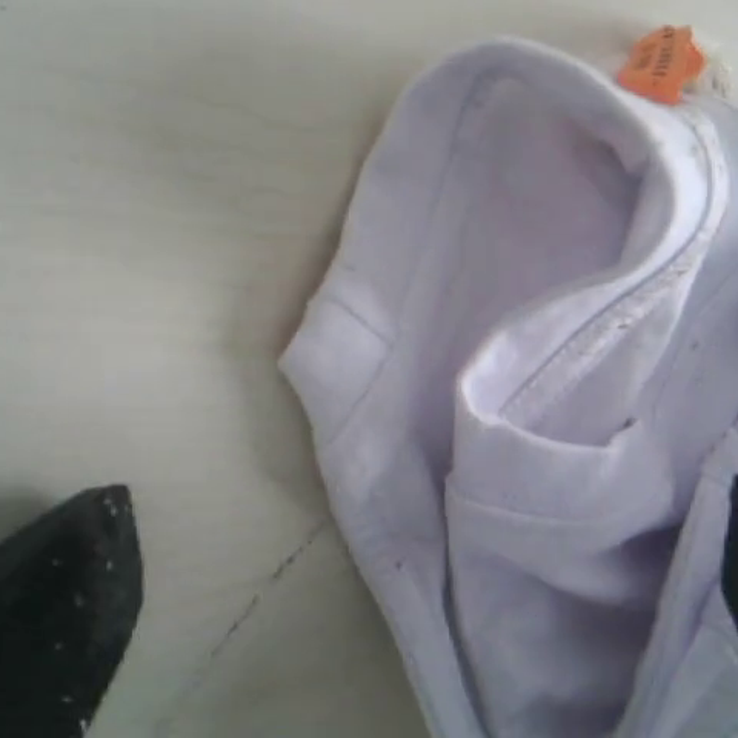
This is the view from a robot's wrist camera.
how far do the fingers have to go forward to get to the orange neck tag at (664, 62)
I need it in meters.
0.081 meters

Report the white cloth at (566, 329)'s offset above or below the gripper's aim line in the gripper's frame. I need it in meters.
0.020 meters up

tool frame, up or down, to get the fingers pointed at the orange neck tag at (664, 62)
up

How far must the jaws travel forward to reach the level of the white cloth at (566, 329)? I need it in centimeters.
4.0 centimeters

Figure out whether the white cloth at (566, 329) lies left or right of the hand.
right

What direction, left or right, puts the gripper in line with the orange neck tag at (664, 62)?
right

